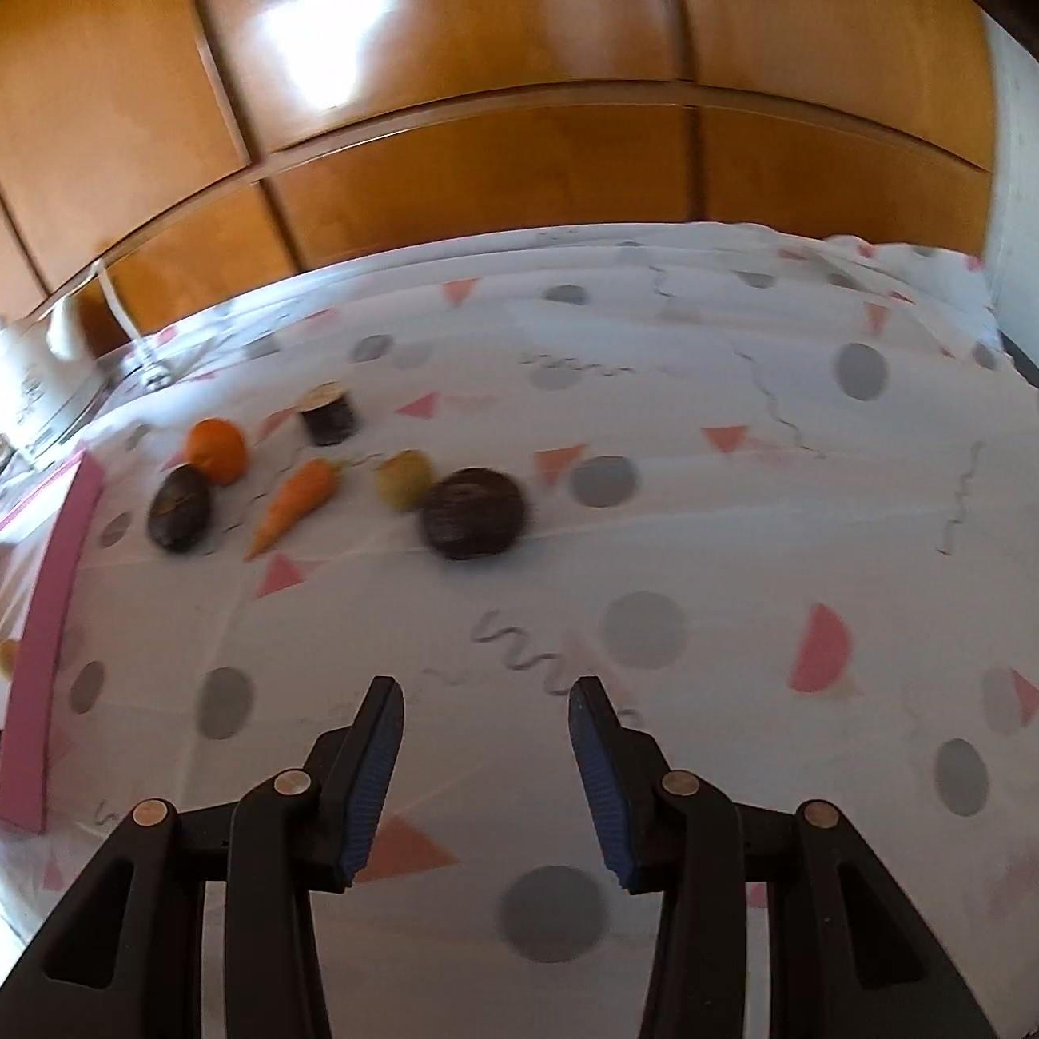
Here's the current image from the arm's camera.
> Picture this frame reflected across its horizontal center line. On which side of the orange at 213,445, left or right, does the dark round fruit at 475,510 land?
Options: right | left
right
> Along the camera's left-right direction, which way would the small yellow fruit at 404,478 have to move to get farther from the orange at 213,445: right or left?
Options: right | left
right
